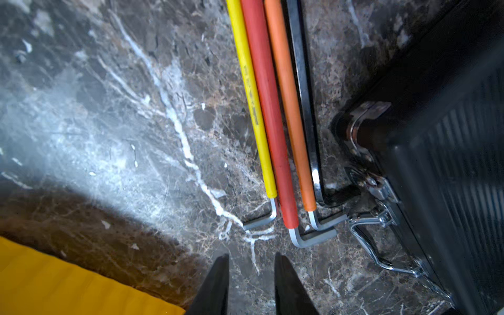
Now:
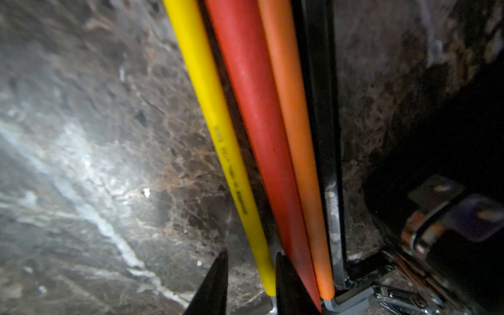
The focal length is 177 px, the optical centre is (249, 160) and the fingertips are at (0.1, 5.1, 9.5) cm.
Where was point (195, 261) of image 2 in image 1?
[223, 163]
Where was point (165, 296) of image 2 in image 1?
[202, 189]
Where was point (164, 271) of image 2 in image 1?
[204, 166]
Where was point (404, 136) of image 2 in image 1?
[354, 91]
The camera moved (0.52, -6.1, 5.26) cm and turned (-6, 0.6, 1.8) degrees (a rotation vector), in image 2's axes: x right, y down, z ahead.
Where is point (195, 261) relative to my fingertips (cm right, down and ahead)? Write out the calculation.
Same point in image 1: (223, 163)
Lens distortion: small
With the camera's turn undone = (223, 163) rotated by (6, -0.6, -1.8) degrees = (221, 145)
Disparity in y = 145 - 261 = -116 px
Pixels from centre = 145 - 160 = -15 px
Depth = (focal length * move down - pixels from centre * move ahead) / disparity = (177 * (-6.1) - (-15) * 5.26) / (-116) = (-1079.7 - (-78.9)) / (-116) = -1000.8 / (-116) = 8.6 cm
Right of the camera ~ -2.6 cm
Down from the camera ~ 4.6 cm
From the fingertips = (right, down, depth) - fingertips = (-2.6, 4.6, 8.6) - (0.1, 5.1, 9.5) = (-2.7, -0.5, -0.9) cm
Would the fingertips close on that exact spot? maybe
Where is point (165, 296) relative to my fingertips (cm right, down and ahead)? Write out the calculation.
Same point in image 1: (202, 189)
Lens distortion: small
With the camera's turn undone = (202, 189) rotated by (6, -0.6, -1.8) degrees = (201, 172)
Disparity in y = 172 - 296 = -124 px
Pixels from centre = 172 - 160 = 12 px
Depth = (focal length * move down - pixels from centre * move ahead) / disparity = (177 * (-6.1) - 12 * 5.26) / (-124) = (-1079.7 - 63.12) / (-124) = -1142.82 / (-124) = 9.2 cm
Right of the camera ~ -4.4 cm
Down from the camera ~ 6.6 cm
From the fingertips = (right, down, depth) - fingertips = (-4.4, 6.6, 9.2) - (0.1, 5.1, 9.5) = (-4.5, 1.5, -0.3) cm
Would the fingertips close on that exact spot? maybe
